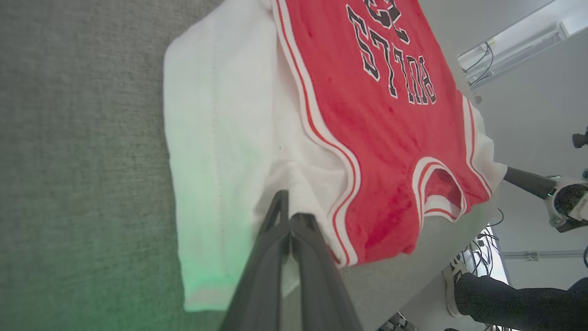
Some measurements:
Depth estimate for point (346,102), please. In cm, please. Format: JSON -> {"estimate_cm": 16}
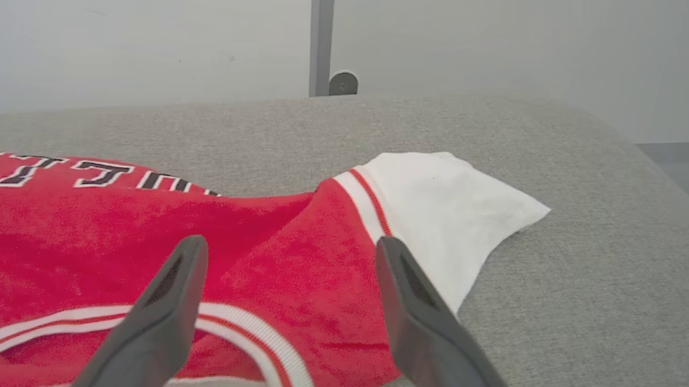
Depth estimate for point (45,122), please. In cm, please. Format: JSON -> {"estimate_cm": 31}
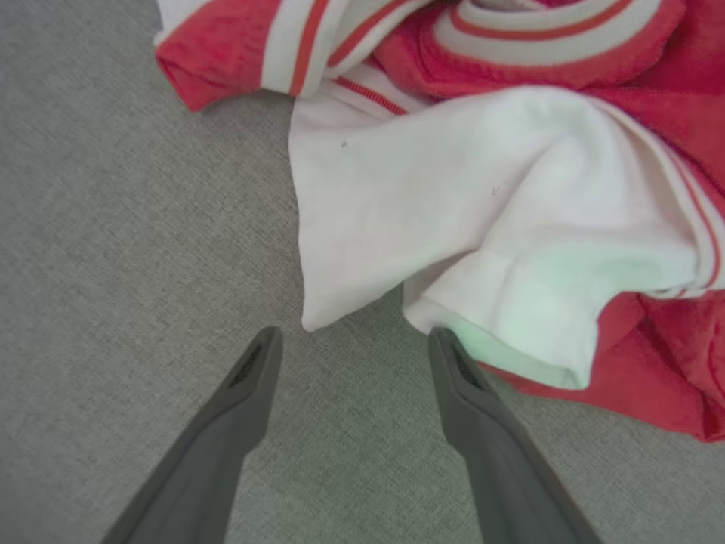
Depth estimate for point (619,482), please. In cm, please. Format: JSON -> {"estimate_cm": 15}
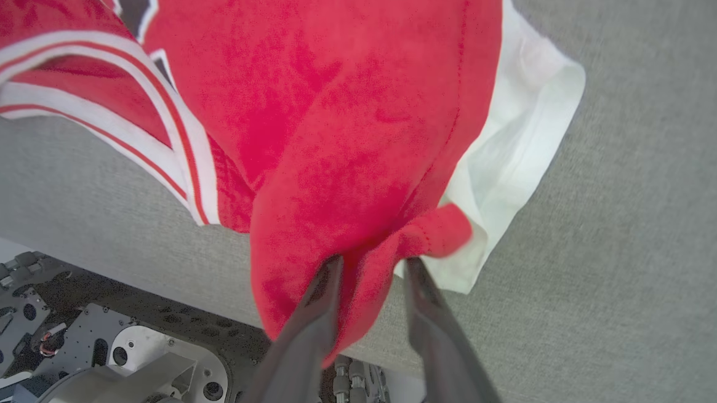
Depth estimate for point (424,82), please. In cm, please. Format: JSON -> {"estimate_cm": 11}
